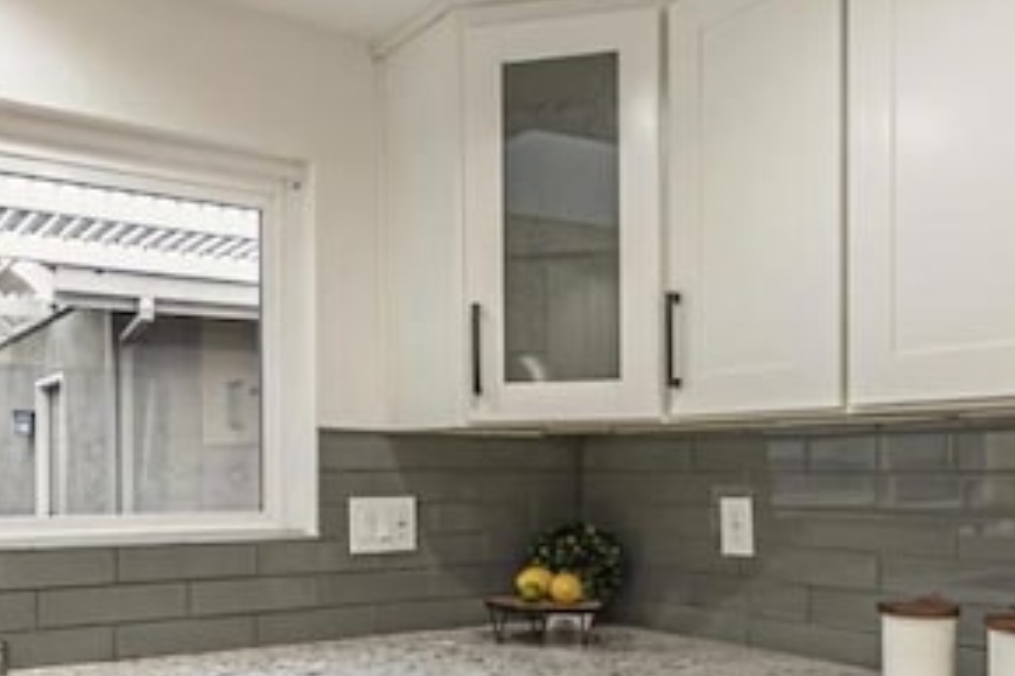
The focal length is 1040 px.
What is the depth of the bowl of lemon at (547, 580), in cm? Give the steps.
Edge pixels: (594, 523), (500, 639)
Physical span ≈ 34.5 cm
Span in pixels = √((594 - 500)² + (639 - 523)²) = 149 px
Distance = focal length × physical span / span in pixels = 1040 × 34.5 / 149 = 240.8 cm
